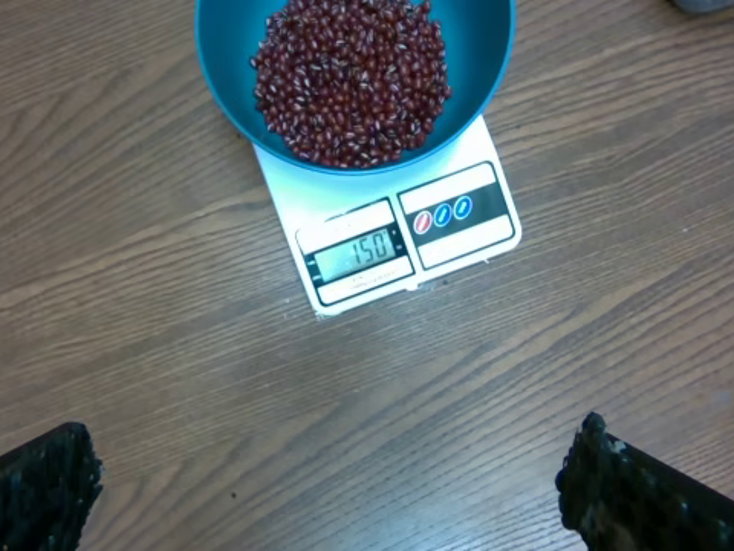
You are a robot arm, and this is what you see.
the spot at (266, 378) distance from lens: 35.0 centimetres
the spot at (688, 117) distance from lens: 36.9 centimetres
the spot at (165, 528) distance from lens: 34.3 centimetres
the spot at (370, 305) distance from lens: 35.5 centimetres
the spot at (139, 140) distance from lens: 35.4 centimetres
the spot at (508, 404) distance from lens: 35.6 centimetres
